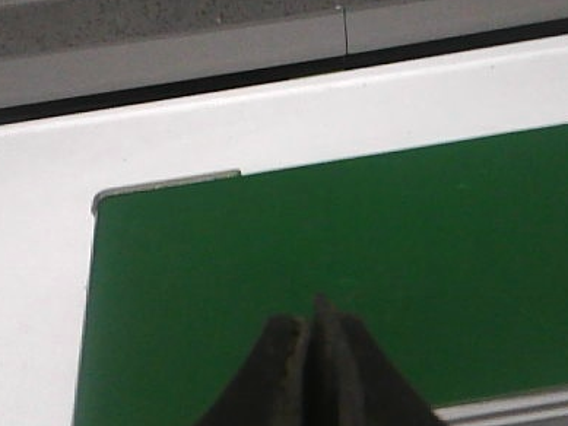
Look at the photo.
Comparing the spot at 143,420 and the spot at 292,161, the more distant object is the spot at 292,161.
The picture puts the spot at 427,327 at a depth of 30 centimeters.
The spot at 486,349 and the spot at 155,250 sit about 16 centimeters from each other.
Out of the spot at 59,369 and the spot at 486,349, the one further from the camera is the spot at 59,369.
